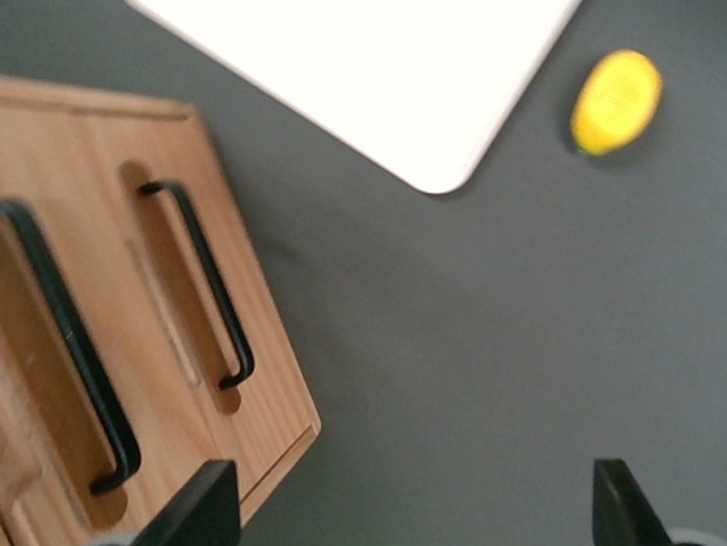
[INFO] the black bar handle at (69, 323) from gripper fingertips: 258 mm
